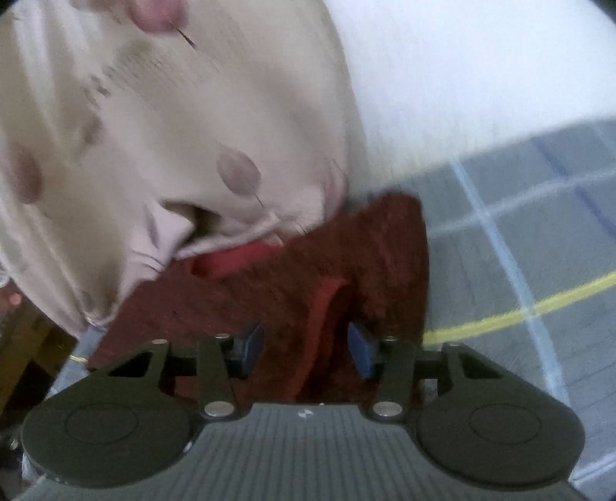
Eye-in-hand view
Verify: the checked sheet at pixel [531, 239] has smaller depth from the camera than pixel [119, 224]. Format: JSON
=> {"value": true}
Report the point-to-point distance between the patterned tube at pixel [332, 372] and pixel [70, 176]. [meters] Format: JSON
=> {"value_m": null}
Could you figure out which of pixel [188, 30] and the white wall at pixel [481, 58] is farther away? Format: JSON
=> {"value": "pixel [188, 30]"}
